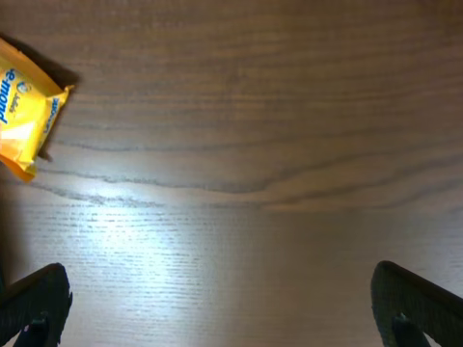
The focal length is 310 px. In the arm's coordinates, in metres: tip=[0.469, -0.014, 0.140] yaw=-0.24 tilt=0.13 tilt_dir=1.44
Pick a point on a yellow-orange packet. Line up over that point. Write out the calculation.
Yellow-orange packet: at (12, 107)
Going straight down, the gripper lands at: (218, 159)
Gap right in the picture ≈ -0.137 m
Gap up in the picture ≈ 0.041 m
Picture right, in the arm's axes = (cos(yaw), sin(yaw)) = (cos(-0.24), sin(-0.24)) = (0.971, -0.238)
Picture up, in the arm's axes = (-sin(yaw), cos(yaw)) = (0.238, 0.971)
Move = gap right × picture right + gap up × picture up = -0.137 × (0.971, -0.238) + 0.041 × (0.238, 0.971) = (-0.123, 0.072) m
New position = tip + move = (0.469, -0.014) + (-0.123, 0.072) = (0.346, 0.058) m
Length of the move = √((-0.123)² + 0.072²) = 0.143 m
Already lined up (within 0.02 m)? 0.143 ≥ 0.02, so no
